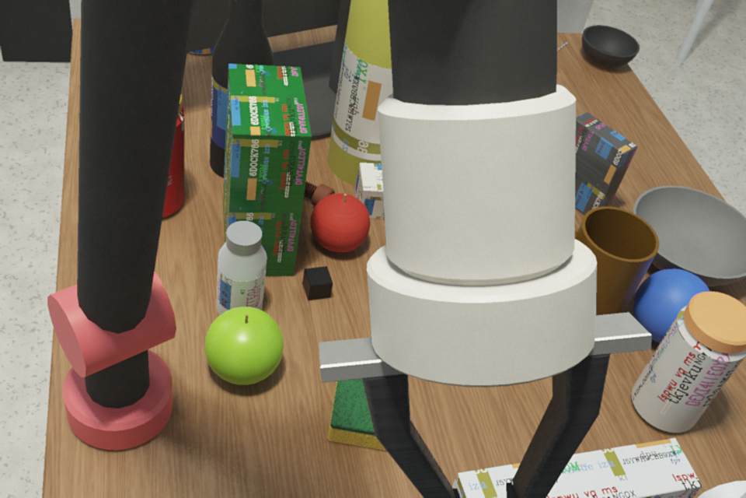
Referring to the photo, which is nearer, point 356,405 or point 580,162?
point 356,405

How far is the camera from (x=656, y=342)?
0.84 m

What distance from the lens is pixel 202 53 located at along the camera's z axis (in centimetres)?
106.6

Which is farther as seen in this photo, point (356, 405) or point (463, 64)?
point (356, 405)

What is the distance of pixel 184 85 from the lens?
1.02 meters

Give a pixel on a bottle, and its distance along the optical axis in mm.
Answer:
(241,268), 731 mm

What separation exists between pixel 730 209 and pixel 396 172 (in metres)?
0.80

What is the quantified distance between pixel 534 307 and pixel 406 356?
4.1cm

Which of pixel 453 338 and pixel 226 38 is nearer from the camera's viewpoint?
pixel 453 338

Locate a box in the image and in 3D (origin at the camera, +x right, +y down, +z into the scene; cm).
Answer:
(598,163), at (24.4, -9.3, 92.0)

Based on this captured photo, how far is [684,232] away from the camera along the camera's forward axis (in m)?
0.96

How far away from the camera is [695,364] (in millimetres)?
698

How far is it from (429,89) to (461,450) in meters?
0.53

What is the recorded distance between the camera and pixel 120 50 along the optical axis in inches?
14.81

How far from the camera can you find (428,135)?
0.768 feet

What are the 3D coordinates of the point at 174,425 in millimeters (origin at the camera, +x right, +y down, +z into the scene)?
(-162, 144, 693)

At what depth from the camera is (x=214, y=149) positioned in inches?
35.31

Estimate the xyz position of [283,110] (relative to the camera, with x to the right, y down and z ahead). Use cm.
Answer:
(-7.7, -11.9, 72.8)

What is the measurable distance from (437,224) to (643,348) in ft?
0.28
